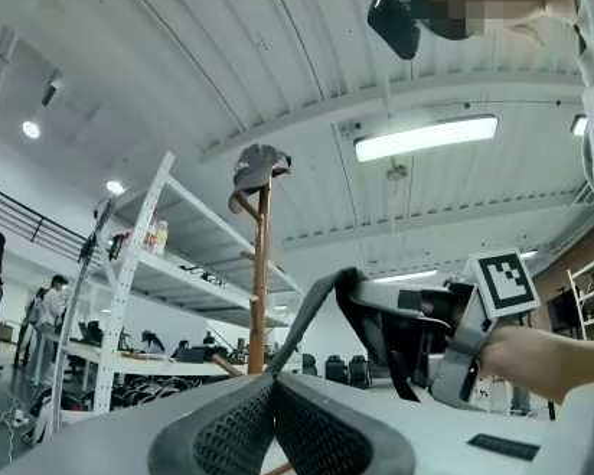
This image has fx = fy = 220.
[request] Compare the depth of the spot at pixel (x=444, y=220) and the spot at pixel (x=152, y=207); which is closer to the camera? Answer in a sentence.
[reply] Looking at the spot at pixel (x=444, y=220) and the spot at pixel (x=152, y=207), what sits nearer the lens is the spot at pixel (x=152, y=207).
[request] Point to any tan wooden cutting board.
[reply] This photo doesn't show any tan wooden cutting board.
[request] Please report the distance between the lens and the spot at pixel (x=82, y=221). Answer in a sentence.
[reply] The scene depth at the spot at pixel (x=82, y=221) is 372 centimetres.
